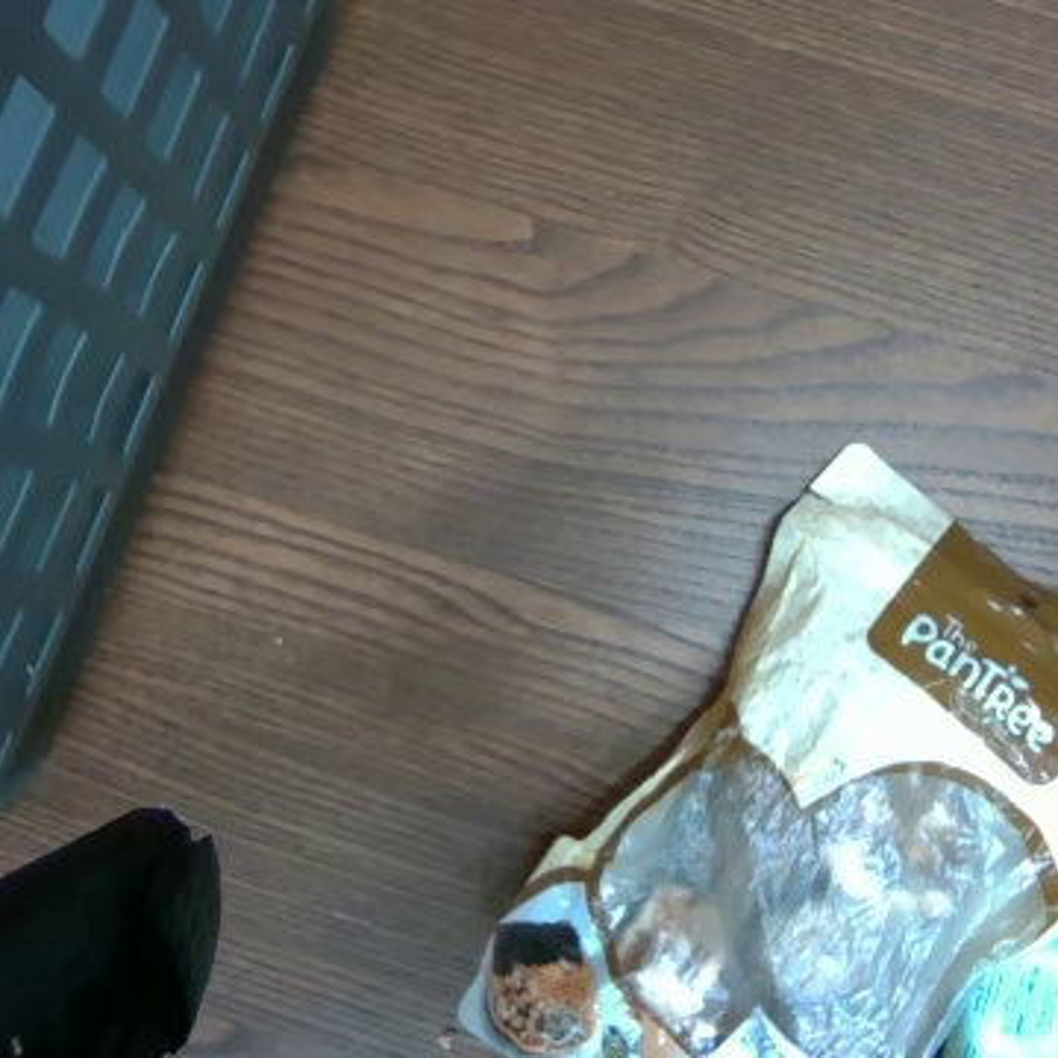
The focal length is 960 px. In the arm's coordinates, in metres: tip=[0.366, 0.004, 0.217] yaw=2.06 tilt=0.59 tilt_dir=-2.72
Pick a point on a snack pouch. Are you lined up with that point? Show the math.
Snack pouch: pixel (947, 762)
Where the gripper would land: (626, 720)
Gap right in the image: about 0.097 m
Gap up in the image: about -0.010 m
Image right, in the arm's axes = (cos(yaw), sin(yaw)) = (cos(2.06), sin(2.06)) = (-0.470, 0.883)
Image up, in the arm's axes = (-sin(yaw), cos(yaw)) = (-0.883, -0.470)
Move = gap right * image right + gap up * image up = 0.097 * (-0.470, 0.883) + (-0.010) * (-0.883, -0.470) = (-0.037, 0.090) m
Goal = tip + move = (0.366, 0.004) + (-0.037, 0.090) = (0.329, 0.094) m
Distance to move = sqrt((-0.037)^2 + 0.090^2) = 0.097 m
Lined up (within 0.02 m)? 0.097 >= 0.02, so no
